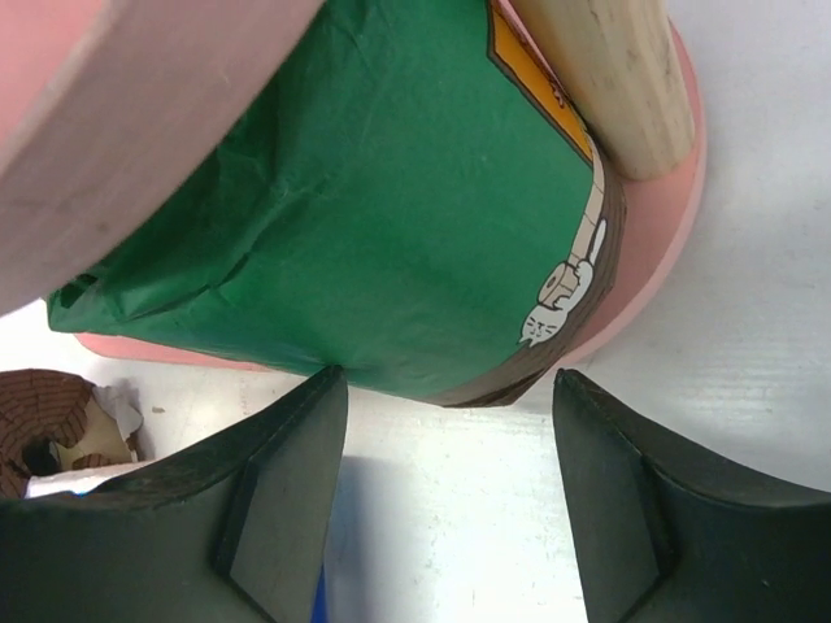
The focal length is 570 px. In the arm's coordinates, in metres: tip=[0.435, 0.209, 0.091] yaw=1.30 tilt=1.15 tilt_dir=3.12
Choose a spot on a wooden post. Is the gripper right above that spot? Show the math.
Wooden post: pixel (604, 42)
Spot straight below the gripper: (449, 379)
Offset right in the picture ≈ 0.050 m
Offset up in the picture ≈ 0.069 m
Picture right, in the arm's axes = (cos(yaw), sin(yaw)) = (cos(1.30), sin(1.30)) = (0.267, 0.964)
Picture up, in the arm's axes = (-sin(yaw), cos(yaw)) = (-0.964, 0.267)
Move = offset right × picture right + offset up × picture up = 0.050 × (0.267, 0.964) + 0.069 × (-0.964, 0.267) = (-0.053, 0.067) m
New position = tip + move = (0.435, 0.209) + (-0.053, 0.067) = (0.382, 0.276) m
Length of the move = √((-0.053)² + 0.067²) = 0.085 m
Lined up (within 0.02 m)? 0.085 ≥ 0.02, so no
